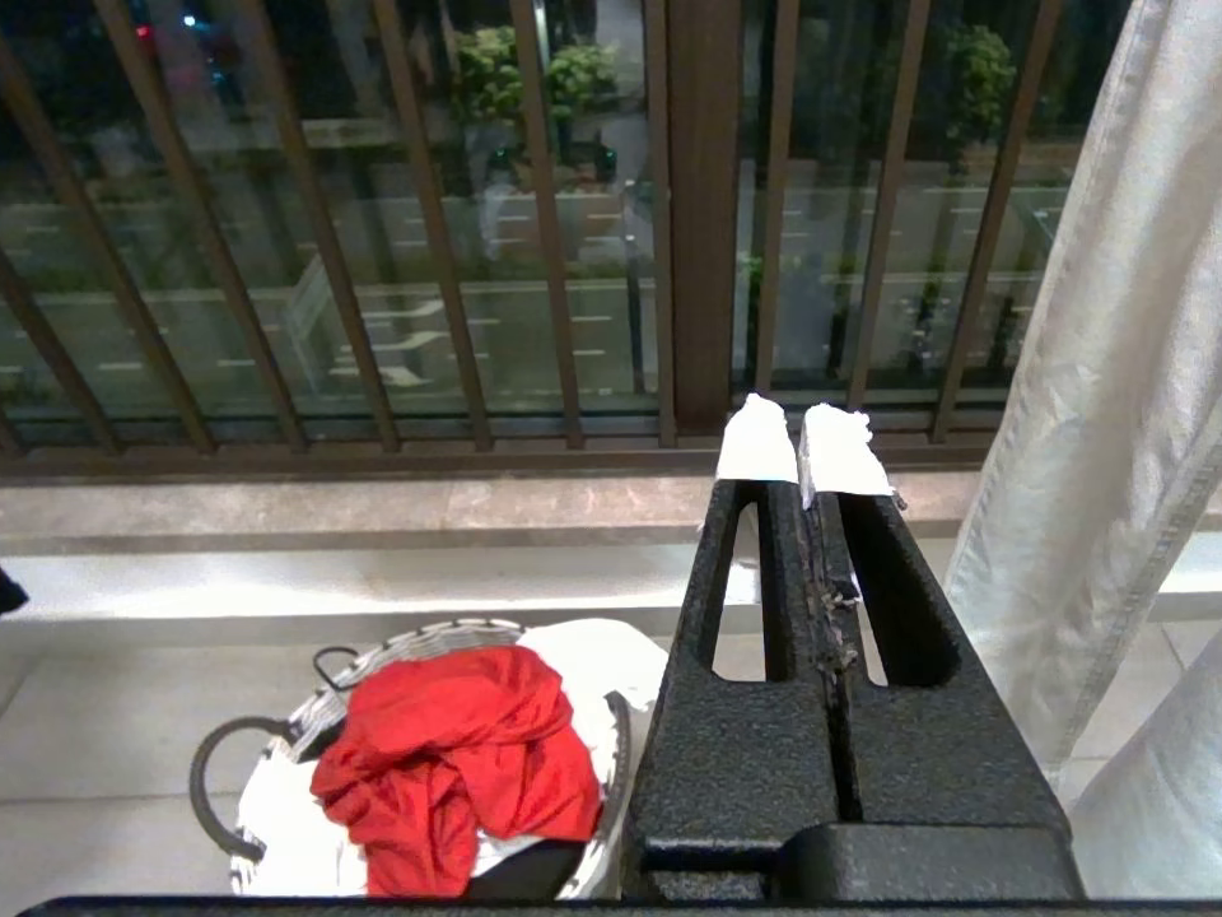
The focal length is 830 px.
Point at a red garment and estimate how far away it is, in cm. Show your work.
Pixel: (456, 755)
Opposite edges: (332, 819), (571, 716)
Apparent size = sqrt((571 - 332)^2 + (819 - 716)^2) = 260 px
Actual size ≈ 22.2 cm
Depth = focal length * actual size / apparent size = 830 * 22.2 / 260 = 70.9 cm
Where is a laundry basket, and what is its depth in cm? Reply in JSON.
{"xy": [303, 734], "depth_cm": 84.1}
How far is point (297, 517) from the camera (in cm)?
110.2
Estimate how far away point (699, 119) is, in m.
0.836
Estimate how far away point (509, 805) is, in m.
0.709
